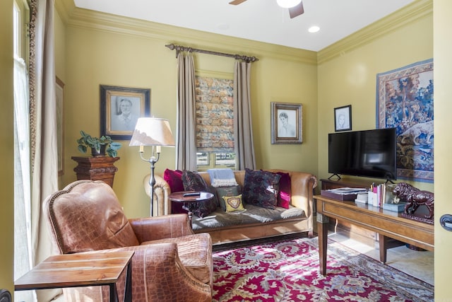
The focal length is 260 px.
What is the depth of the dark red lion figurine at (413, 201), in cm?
178.7
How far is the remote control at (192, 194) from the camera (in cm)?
280.9
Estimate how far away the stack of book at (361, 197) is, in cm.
219.9
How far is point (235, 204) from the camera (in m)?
3.240
